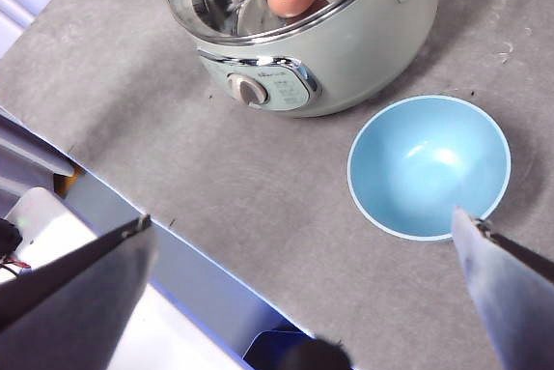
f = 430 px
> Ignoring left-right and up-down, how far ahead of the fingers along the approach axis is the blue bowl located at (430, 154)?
Approximately 23.4 centimetres
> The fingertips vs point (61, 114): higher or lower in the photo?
Lower
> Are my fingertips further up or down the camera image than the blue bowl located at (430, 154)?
Down
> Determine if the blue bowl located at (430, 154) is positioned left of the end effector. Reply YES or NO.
NO
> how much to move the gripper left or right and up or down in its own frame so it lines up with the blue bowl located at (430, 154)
Right 10.7 centimetres; down 7.4 centimetres
